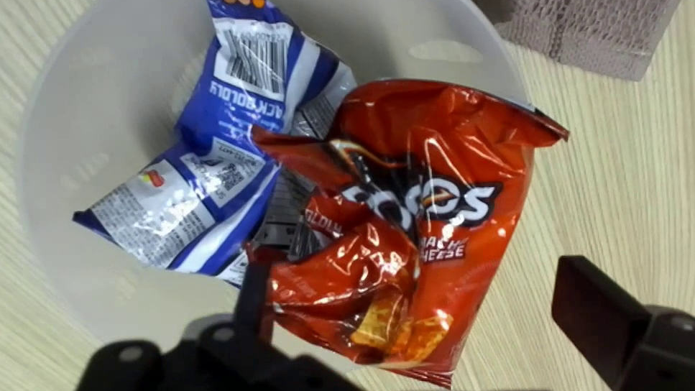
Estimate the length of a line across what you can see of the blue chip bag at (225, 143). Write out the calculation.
Physical size: about 12.0 cm
Edges: (154, 266), (295, 25)
Size in pixels = sqrt((295 - 154)^2 + (266 - 25)^2) = 279 px
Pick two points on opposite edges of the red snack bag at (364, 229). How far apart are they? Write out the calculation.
Physical size: about 11.5 cm
Edges: (312, 342), (434, 82)
Size in pixels = sqrt((434 - 312)^2 + (342 - 82)^2) = 287 px
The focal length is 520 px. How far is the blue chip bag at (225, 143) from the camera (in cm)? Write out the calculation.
Depth = focal length * physical size / size in pixels = 520 * 12.0 / 279 = 22.4 cm
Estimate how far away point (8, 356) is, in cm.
33.4
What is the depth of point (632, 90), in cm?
30.9
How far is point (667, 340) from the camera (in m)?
0.103
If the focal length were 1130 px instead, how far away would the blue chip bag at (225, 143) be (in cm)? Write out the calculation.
Depth = focal length * physical size / size in pixels = 1130 * 12.0 / 279 = 48.6 cm
